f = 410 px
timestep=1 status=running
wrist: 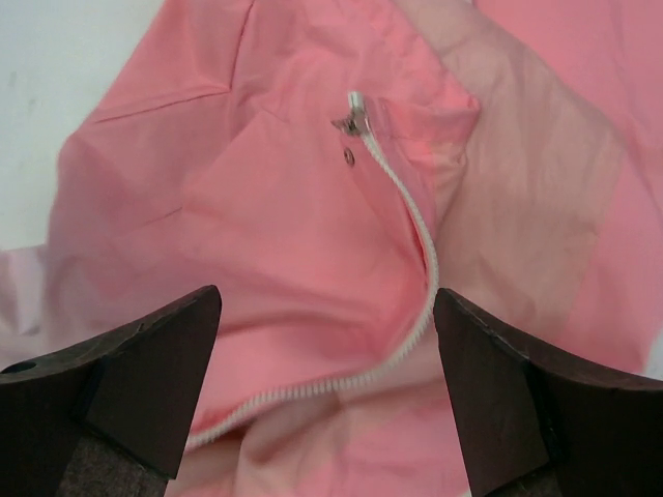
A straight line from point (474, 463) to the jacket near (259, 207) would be 20.0 cm long.
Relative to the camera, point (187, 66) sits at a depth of 30.6 cm.
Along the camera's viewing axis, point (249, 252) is 26.4 cm out.
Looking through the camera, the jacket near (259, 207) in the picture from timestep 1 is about 26.6 cm away.
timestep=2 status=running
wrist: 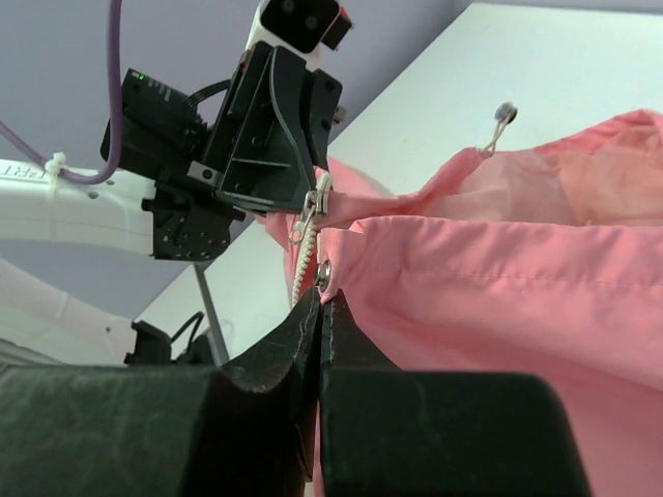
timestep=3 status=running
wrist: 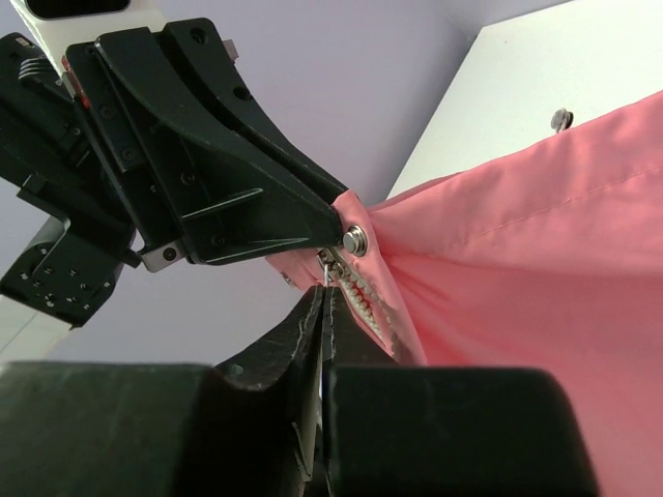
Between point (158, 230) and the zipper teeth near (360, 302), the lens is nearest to the zipper teeth near (360, 302).
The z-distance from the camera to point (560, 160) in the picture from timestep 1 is 23.8 cm.
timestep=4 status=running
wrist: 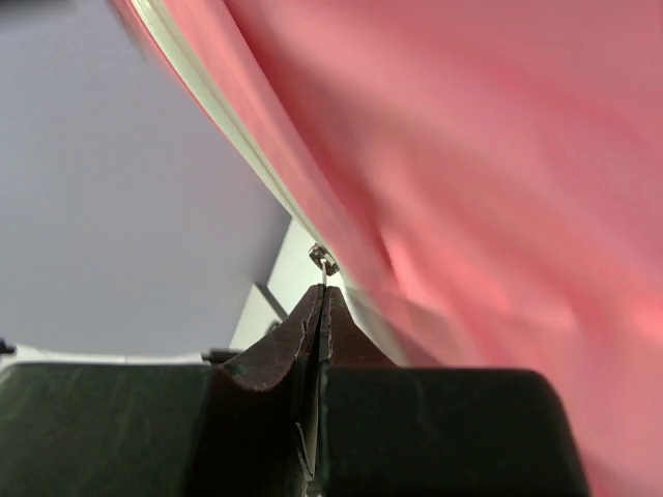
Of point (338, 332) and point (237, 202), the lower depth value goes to point (338, 332).
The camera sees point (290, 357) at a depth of 8.4 cm.
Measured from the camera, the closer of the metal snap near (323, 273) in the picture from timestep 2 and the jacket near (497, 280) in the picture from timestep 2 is the metal snap.
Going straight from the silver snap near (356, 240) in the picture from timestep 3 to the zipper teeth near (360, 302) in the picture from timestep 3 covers 2.6 cm.
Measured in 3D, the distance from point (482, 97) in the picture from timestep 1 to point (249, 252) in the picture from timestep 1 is 17.4 cm.
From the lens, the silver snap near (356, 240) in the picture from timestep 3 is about 12.8 cm away.
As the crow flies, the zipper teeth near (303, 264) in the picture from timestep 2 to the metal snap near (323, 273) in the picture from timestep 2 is 3.8 cm.
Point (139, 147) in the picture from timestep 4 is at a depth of 62.1 cm.
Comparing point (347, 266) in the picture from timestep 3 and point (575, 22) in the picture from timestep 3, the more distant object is point (575, 22) in the picture from timestep 3.
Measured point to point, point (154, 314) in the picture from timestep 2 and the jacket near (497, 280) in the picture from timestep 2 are 75.6 cm apart.
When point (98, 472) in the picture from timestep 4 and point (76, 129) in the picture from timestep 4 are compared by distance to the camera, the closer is point (98, 472) in the picture from timestep 4.
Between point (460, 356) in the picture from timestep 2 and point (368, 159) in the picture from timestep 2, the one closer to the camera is point (460, 356) in the picture from timestep 2.
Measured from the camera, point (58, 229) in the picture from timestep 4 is 60.4 cm away.
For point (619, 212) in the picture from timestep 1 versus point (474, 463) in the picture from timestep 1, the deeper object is point (619, 212) in the picture from timestep 1.
